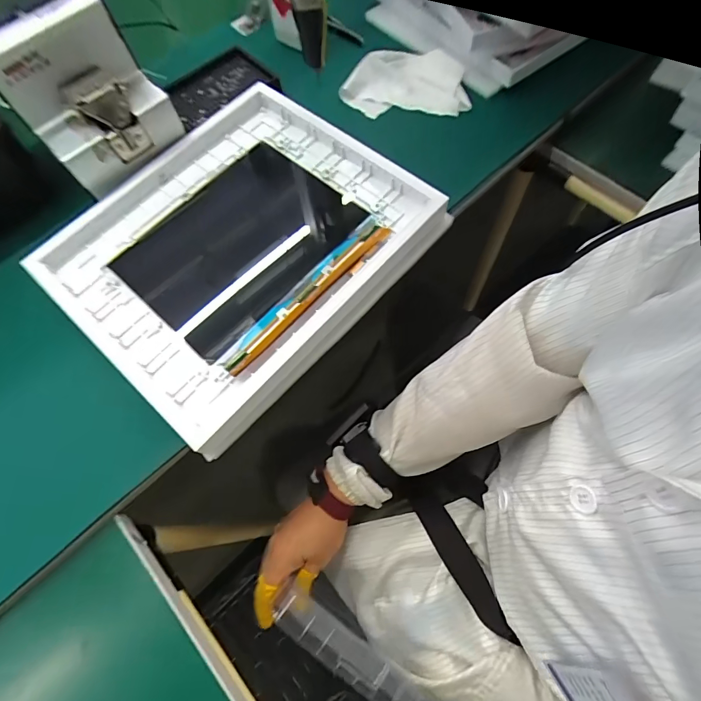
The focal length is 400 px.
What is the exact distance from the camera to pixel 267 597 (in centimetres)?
41.0

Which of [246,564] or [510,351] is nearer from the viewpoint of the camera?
[510,351]

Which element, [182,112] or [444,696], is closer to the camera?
[444,696]

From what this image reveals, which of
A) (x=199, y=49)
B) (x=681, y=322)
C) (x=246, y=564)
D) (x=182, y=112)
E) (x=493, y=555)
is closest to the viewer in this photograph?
(x=681, y=322)

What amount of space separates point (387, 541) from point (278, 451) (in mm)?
188

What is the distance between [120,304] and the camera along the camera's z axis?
0.386 meters

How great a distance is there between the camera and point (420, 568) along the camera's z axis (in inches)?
17.08

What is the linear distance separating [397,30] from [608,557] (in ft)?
2.188

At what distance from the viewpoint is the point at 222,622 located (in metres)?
0.680

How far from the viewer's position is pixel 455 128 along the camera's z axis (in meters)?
0.489

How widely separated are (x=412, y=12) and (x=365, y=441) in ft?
1.826

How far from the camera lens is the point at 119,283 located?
1.270ft

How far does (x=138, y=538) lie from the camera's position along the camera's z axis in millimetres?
345

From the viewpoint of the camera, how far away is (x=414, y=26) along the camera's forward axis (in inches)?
22.36

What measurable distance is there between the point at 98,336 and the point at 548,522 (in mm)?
405

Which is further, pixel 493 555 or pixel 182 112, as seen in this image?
pixel 182 112

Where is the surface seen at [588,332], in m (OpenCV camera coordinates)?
(0.183, -0.014, 0.308)

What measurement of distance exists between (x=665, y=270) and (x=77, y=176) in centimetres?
50.2

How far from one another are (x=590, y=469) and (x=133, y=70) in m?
0.550

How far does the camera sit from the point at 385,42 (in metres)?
0.567

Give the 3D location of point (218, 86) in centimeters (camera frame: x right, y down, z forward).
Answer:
(-16.1, -32.1, 48.5)

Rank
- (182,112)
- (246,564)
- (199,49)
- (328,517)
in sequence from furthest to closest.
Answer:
1. (246,564)
2. (199,49)
3. (182,112)
4. (328,517)

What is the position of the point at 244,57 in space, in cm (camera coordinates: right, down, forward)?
(-12.8, -35.5, 48.4)
